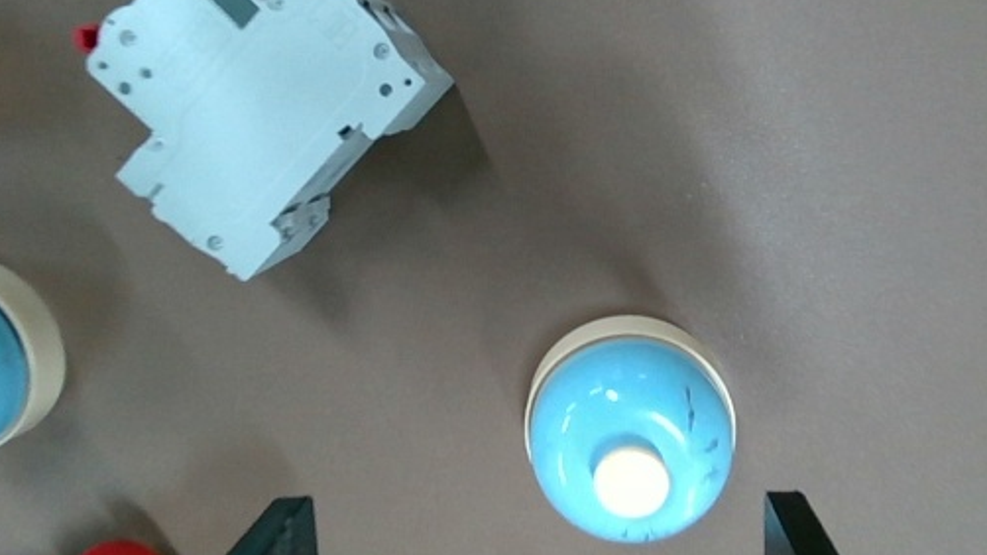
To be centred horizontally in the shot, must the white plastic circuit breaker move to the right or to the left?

right

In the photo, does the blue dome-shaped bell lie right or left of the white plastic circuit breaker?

right

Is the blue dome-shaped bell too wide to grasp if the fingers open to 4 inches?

nope

